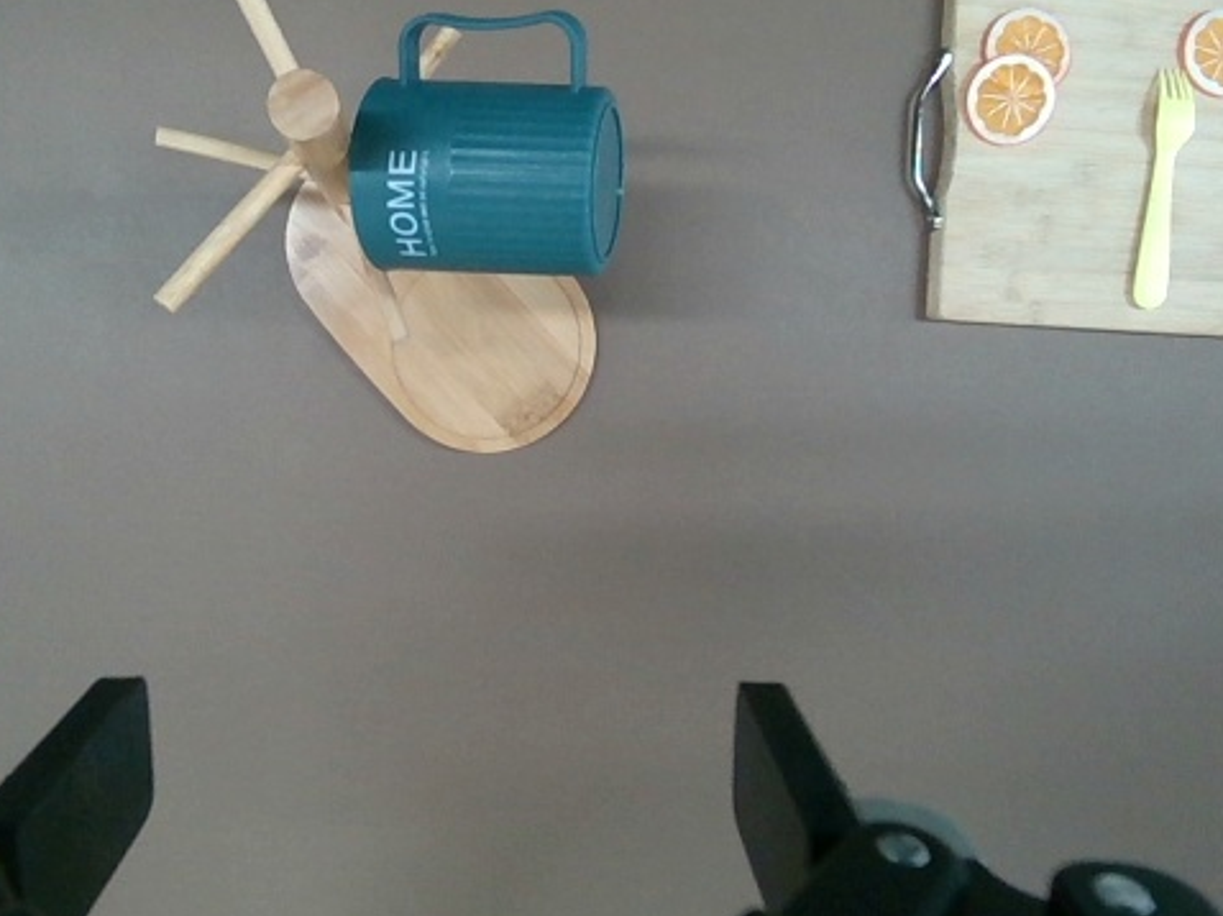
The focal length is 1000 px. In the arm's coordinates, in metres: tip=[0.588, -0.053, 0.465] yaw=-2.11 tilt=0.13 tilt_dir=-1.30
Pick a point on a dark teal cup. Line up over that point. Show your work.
Dark teal cup: pixel (497, 177)
Where the gripper would land: (425, 468)
Gap right in the image ~ 0.028 m
Gap up in the image ~ 0.134 m
Image right, in the arm's axes = (cos(yaw), sin(yaw)) = (cos(-2.11), sin(-2.11)) = (-0.513, -0.858)
Image up, in the arm's axes = (-sin(yaw), cos(yaw)) = (0.858, -0.513)
Move = gap right * image right + gap up * image up = 0.028 * (-0.513, -0.858) + 0.134 * (0.858, -0.513) = (0.101, -0.093) m
Target = tip + move = (0.588, -0.053) + (0.101, -0.093) = (0.689, -0.146) m
Distance to move = sqrt(0.101**2 + (-0.093)**2) = 0.137 m
Lined up before the move (within 0.02 m)? 0.137 >= 0.02, so no
